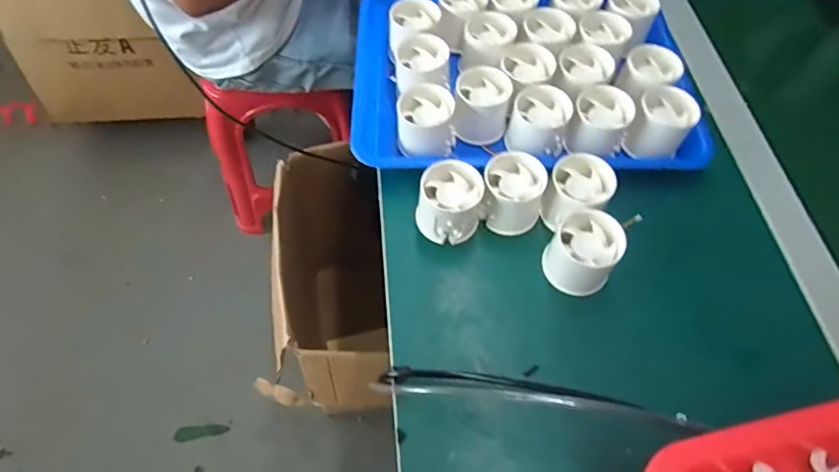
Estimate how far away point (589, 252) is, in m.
0.392
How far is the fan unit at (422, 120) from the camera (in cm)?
47.8
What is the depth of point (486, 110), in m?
0.468
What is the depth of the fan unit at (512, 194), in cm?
44.8
